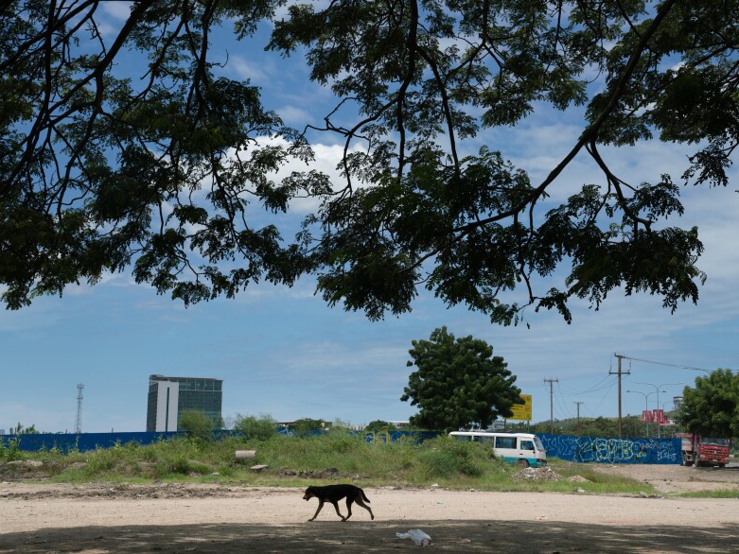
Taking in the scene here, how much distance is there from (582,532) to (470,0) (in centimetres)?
786

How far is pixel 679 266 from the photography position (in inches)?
306

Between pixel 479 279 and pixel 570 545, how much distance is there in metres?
3.15

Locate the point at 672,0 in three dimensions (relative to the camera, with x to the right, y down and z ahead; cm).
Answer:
(311, -284, 778)

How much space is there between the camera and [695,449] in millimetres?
47940

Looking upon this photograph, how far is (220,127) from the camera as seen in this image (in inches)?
386

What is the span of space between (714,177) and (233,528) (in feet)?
25.7

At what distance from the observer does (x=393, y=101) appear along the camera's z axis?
1155 cm

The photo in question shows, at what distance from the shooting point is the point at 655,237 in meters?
8.27

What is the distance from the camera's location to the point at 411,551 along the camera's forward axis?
7.63m

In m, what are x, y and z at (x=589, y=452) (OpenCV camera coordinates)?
(13.70, 10.95, 47.26)

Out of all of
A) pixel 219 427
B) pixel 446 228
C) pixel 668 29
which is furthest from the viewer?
pixel 219 427

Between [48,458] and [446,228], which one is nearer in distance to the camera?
[446,228]

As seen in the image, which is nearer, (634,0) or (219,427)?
(634,0)

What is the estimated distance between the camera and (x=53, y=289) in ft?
34.3

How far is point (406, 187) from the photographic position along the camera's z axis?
7982 millimetres

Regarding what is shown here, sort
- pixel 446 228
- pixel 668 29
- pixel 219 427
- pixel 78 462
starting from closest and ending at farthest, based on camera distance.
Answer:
1. pixel 446 228
2. pixel 668 29
3. pixel 78 462
4. pixel 219 427

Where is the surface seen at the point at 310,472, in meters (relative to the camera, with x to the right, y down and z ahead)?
(-2.02, 6.74, 26.09)

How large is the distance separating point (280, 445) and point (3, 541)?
69.8ft

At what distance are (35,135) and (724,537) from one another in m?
10.4

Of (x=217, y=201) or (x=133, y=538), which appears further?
(x=217, y=201)

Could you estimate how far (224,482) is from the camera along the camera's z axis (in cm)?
2285

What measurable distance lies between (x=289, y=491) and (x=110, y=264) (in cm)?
1196
